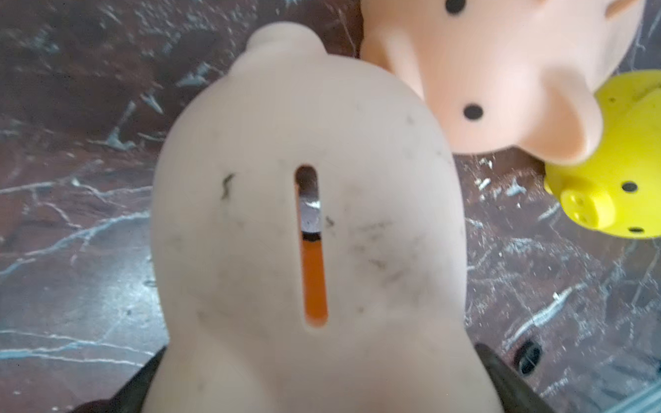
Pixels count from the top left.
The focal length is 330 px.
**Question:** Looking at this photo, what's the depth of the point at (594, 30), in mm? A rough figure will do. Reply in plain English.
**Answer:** It's about 111 millimetres away.

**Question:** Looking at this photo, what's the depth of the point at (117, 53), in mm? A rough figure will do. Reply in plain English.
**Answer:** It's about 133 millimetres away.

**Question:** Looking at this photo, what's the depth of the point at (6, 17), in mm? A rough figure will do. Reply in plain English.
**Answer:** It's about 114 millimetres away.

